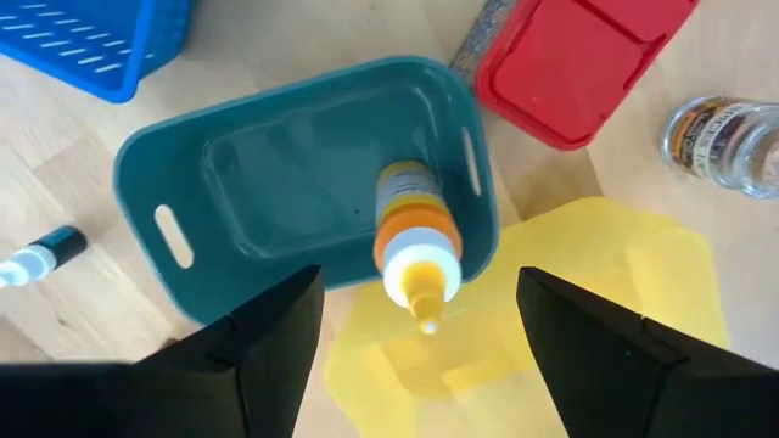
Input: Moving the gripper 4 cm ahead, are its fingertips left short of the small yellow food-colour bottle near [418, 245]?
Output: no
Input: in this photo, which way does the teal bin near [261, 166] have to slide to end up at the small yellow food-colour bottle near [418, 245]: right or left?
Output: right
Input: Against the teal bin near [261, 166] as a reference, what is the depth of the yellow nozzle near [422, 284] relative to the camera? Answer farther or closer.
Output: closer
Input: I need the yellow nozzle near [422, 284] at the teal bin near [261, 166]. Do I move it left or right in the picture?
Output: left
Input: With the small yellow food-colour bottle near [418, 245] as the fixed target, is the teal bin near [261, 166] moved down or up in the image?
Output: down
